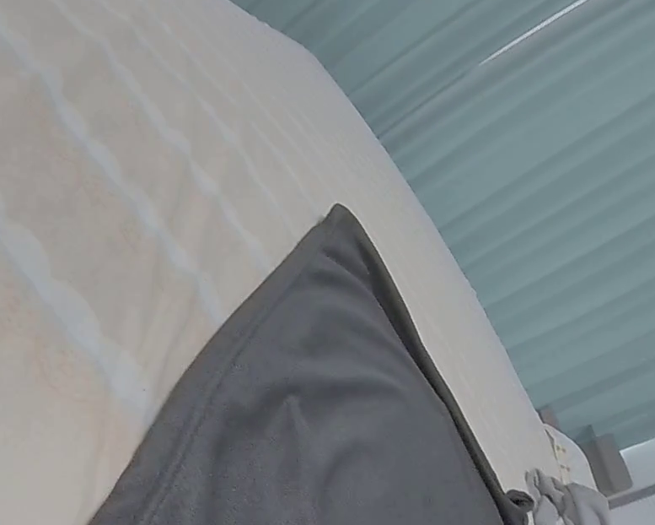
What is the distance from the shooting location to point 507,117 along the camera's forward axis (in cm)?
158.7

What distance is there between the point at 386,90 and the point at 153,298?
1639 mm

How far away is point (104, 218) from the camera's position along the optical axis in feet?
0.584

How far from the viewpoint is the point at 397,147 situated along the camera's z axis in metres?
1.695

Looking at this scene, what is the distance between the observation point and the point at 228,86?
0.424 meters

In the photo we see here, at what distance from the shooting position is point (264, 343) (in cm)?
21.3

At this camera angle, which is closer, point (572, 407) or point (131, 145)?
point (131, 145)

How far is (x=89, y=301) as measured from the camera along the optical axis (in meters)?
0.147

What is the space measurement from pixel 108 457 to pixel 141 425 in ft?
0.061

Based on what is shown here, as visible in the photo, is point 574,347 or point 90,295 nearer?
point 90,295

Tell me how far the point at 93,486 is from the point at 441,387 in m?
0.376

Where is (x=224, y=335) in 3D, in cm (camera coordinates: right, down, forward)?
(-4.6, 3.2, 19.2)

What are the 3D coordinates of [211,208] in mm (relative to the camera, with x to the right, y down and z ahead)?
(-66, -33, 255)

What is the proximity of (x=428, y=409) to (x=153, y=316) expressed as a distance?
280mm

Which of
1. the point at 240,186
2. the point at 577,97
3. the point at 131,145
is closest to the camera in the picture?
the point at 131,145

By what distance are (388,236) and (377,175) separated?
11.46 inches

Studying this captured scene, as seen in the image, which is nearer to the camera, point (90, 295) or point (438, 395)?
point (90, 295)

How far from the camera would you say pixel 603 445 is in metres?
1.729

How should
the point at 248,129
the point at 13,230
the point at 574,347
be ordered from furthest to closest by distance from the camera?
the point at 574,347 → the point at 248,129 → the point at 13,230

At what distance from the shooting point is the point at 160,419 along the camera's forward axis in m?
0.136

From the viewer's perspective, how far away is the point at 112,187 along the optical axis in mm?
194

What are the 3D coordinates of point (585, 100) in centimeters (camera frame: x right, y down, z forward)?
(91.3, -60.5, 150.8)

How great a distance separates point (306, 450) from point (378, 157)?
1.001 meters
